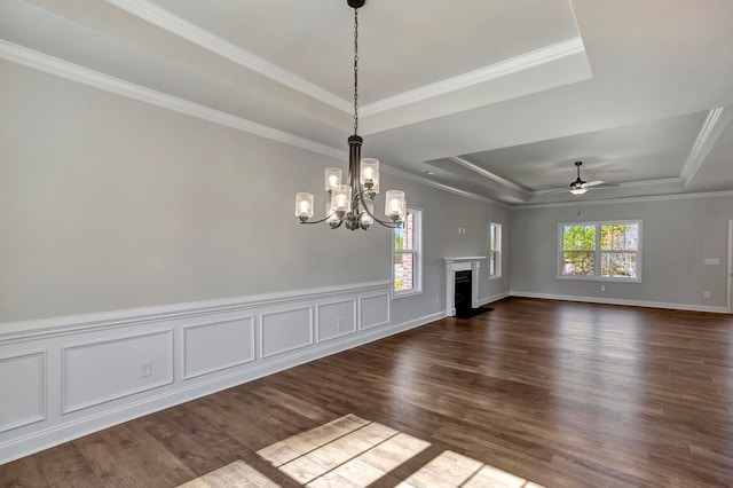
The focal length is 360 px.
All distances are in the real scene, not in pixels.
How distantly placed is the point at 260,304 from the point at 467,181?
178 inches

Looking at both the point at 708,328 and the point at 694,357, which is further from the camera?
the point at 708,328

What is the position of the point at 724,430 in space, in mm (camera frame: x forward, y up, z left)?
(2725, -1420, -2731)

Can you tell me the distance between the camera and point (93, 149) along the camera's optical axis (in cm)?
268

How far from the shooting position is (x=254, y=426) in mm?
2775

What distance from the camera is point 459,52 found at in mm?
2822

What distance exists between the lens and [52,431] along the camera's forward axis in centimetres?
249

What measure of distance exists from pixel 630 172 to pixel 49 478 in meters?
9.06

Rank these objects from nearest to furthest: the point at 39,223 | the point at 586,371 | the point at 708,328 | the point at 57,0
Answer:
the point at 57,0
the point at 39,223
the point at 586,371
the point at 708,328

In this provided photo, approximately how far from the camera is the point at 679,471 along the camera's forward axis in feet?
7.30

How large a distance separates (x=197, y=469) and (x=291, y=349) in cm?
190

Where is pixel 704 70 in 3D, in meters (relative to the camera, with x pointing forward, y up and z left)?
(2.52, 1.22, -2.38)

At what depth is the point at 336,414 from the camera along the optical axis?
9.82 feet

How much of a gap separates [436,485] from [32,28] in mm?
3617

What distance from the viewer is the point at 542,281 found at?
9.79m

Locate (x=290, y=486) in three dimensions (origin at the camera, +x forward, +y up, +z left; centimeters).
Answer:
(209, -142, 45)

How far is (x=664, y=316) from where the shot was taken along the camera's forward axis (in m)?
7.19

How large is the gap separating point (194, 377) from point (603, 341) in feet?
17.9

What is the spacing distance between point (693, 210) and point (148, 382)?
1051cm

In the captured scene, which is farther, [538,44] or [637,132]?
[637,132]

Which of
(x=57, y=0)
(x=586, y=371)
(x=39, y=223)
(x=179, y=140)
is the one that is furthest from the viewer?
(x=586, y=371)

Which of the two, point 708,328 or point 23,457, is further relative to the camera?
point 708,328

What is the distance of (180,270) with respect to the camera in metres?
3.17
